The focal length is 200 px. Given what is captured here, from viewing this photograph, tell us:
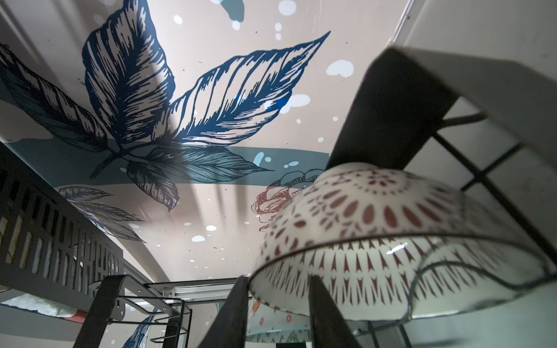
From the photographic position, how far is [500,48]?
0.094m

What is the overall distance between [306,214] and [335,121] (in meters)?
0.214

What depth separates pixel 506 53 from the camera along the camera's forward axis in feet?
0.301

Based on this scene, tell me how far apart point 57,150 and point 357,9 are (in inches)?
15.56

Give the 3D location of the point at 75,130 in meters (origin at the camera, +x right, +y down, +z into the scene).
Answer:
(-0.254, -0.051, 0.249)

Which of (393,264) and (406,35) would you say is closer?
(393,264)

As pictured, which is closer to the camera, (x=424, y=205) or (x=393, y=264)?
(x=424, y=205)

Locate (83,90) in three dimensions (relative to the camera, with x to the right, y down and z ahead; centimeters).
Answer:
(-21.1, -8.5, 21.4)

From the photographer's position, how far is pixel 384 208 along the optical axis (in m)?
0.060

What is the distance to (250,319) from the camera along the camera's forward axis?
16.7 centimetres

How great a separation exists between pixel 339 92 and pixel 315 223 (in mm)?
205

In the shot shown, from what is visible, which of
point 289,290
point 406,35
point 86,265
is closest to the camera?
point 289,290

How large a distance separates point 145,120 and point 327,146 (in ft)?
0.790

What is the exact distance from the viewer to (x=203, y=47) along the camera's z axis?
0.635ft

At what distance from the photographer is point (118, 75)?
0.207 meters

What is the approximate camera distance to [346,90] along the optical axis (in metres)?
0.230

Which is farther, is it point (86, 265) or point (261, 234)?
point (261, 234)

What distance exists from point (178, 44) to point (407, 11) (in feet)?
0.696

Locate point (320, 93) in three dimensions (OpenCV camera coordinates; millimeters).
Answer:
(50, -88, 233)

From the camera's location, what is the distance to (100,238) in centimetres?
32.6

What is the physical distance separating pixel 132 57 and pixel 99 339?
233 mm

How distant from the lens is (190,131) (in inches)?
10.34

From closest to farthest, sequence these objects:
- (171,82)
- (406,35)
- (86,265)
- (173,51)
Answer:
(406,35)
(173,51)
(171,82)
(86,265)
